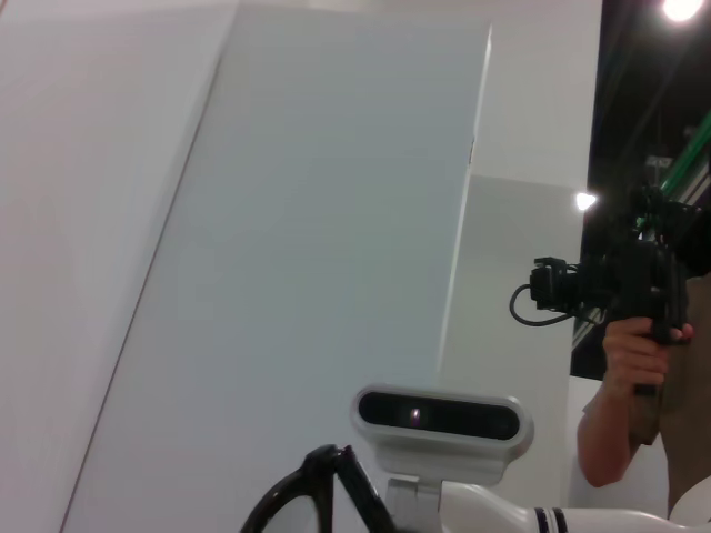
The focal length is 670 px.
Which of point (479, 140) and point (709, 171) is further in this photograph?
point (709, 171)

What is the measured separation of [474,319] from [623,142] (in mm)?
2926

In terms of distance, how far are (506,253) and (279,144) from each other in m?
1.058

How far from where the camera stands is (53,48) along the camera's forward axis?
0.648m

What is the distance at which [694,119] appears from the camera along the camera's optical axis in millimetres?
3783

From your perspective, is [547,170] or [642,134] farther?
[642,134]

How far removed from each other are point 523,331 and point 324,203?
3.345ft

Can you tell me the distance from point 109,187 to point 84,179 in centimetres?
4.8

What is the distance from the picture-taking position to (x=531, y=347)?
173.6 cm

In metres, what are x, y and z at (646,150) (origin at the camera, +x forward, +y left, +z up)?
(4.188, -1.825, 0.732)

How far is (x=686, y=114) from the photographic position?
379.7cm

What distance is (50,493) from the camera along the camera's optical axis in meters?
0.741

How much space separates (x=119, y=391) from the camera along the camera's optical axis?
0.832 m

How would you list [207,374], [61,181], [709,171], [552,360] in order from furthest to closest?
1. [709,171]
2. [552,360]
3. [207,374]
4. [61,181]

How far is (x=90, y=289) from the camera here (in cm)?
76.7

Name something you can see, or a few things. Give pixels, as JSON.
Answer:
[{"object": "person", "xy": [633, 368]}]

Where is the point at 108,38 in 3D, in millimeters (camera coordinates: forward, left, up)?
(735, 258, 249)

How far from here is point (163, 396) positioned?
2.690ft
